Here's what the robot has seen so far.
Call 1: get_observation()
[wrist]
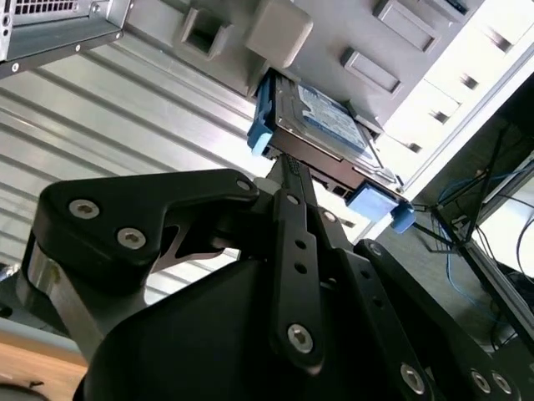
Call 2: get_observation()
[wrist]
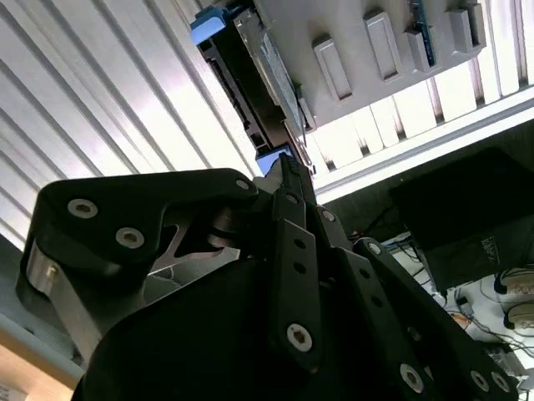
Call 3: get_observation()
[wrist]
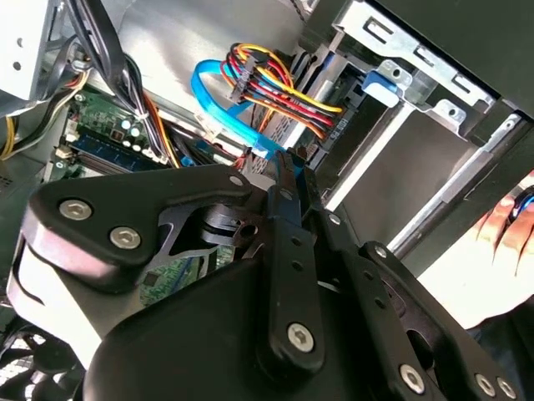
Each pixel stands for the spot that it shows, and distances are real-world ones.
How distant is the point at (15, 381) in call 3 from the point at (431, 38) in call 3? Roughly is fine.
16in
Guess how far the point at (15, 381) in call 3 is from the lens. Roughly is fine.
Around 11in.
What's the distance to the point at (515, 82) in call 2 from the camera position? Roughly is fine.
Somewhere near 12in.
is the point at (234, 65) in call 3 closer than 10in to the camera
Yep
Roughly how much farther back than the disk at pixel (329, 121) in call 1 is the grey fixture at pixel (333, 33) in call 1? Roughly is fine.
2in, approximately.
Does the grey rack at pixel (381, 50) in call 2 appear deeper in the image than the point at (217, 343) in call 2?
Yep
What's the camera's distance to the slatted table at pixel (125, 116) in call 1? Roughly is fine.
It's roughly 14in from the lens.
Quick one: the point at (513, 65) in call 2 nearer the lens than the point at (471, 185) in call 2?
Yep
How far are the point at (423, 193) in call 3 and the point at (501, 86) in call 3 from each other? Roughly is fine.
About 3in apart.
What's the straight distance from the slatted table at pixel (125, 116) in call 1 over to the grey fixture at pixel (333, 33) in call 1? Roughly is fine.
It comes to 9in.
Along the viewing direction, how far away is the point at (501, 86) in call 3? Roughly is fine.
Its depth is about 5in.
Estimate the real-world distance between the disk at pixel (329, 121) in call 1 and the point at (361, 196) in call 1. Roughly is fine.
Close to 3in.
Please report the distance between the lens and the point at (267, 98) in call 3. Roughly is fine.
Maybe 6in.
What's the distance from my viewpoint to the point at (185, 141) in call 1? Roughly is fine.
The point at (185, 141) in call 1 sits about 14in away.
